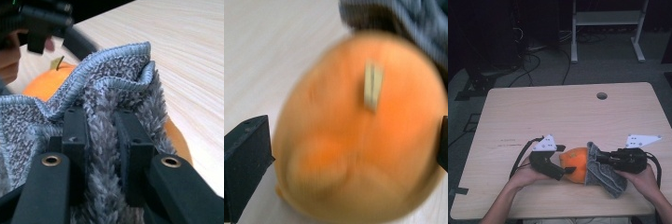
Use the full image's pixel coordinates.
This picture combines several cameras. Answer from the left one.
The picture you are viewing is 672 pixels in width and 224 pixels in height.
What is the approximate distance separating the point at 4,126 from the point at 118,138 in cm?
4.8

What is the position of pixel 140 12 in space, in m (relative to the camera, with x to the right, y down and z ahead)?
(0.064, -0.231, 0.546)

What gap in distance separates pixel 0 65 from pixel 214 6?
1.502 feet

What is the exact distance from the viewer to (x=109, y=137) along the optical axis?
8.5cm

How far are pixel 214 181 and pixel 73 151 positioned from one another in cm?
17.3

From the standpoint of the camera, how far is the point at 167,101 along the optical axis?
29.4 centimetres

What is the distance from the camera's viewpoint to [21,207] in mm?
50

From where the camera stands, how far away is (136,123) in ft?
0.282

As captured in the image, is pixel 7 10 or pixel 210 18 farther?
pixel 210 18

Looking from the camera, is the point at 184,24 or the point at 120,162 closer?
the point at 120,162

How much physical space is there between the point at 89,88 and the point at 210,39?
0.360 meters

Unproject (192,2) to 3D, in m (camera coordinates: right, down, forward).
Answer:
(0.176, -0.243, 0.540)

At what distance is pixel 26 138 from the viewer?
0.301 ft

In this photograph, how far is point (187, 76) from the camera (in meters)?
0.328

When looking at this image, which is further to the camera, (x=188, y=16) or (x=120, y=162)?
(x=188, y=16)

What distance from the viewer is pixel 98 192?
7.6cm

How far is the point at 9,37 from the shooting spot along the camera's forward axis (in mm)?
220

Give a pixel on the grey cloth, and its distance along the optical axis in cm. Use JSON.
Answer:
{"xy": [99, 118], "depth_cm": 8.8}
